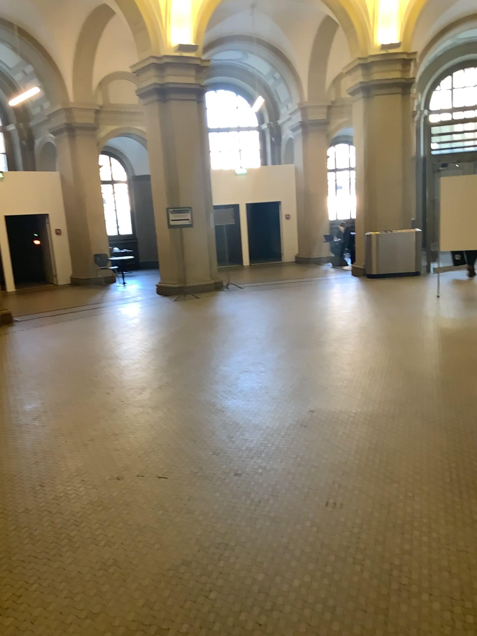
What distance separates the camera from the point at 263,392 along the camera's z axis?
459cm

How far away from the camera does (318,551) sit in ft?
7.89

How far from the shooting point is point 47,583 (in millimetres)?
2299

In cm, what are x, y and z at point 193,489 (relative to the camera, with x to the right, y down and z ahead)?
(-25, 102, 302)

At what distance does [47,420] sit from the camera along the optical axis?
422 centimetres

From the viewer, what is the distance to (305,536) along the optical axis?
2521 millimetres

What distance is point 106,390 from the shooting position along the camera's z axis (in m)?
4.88

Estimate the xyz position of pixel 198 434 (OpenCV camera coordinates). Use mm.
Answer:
(-278, 889, 3787)

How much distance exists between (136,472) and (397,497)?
1.54 meters

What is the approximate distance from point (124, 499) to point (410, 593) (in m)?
1.56

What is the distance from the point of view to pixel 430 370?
15.8ft

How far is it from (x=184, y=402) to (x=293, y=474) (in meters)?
1.57

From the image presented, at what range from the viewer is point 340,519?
264 centimetres

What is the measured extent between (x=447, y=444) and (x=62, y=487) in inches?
94.5

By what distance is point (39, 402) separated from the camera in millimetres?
4625

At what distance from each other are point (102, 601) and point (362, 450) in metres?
1.85

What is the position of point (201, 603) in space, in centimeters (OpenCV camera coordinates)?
(-15, 119, 214)
